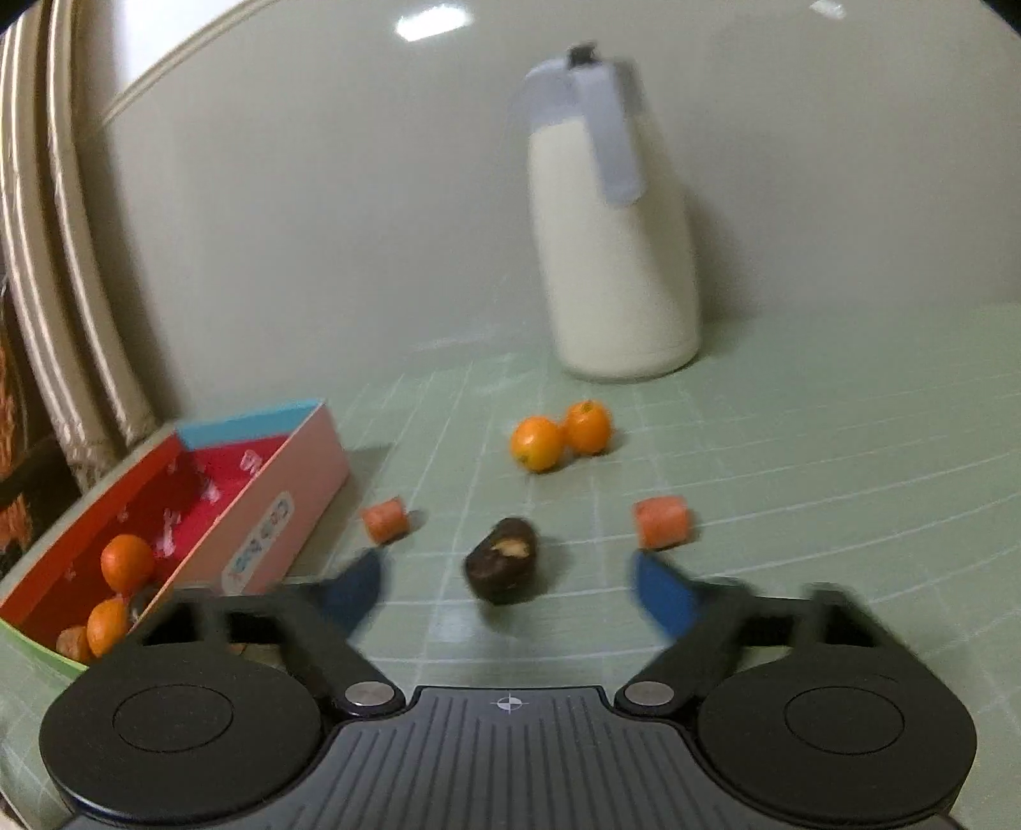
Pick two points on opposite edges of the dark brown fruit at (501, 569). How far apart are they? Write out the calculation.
Real span: about 3.7 cm
Endpoints: (477, 596), (536, 533)
Span in pixels = sqrt((536 - 477)^2 + (596 - 533)^2) = 86 px
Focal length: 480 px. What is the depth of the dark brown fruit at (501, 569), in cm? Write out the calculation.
Distance = focal length * real span / span in pixels = 480 * 3.7 / 86 = 20.7 cm
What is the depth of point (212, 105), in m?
0.41
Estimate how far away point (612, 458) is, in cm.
28.1
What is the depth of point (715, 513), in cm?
21.6
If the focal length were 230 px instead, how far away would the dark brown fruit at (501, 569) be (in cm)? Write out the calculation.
Distance = focal length * real span / span in pixels = 230 * 3.7 / 86 = 9.9 cm
